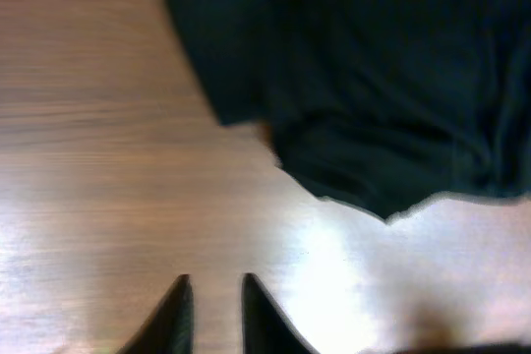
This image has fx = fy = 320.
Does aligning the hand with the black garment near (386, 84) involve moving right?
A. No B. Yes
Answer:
B
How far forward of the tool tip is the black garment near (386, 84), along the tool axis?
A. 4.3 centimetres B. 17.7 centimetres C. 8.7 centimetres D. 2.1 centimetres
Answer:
B
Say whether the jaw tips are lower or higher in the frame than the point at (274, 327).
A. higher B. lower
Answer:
A
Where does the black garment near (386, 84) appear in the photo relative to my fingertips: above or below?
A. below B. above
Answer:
B
